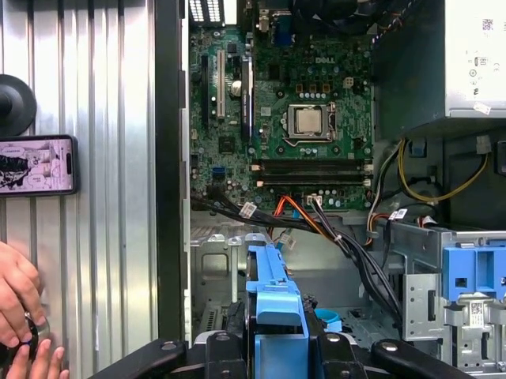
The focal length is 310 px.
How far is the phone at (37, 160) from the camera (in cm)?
40.3
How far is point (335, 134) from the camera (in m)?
0.417
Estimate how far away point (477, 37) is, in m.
0.283
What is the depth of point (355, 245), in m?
0.361
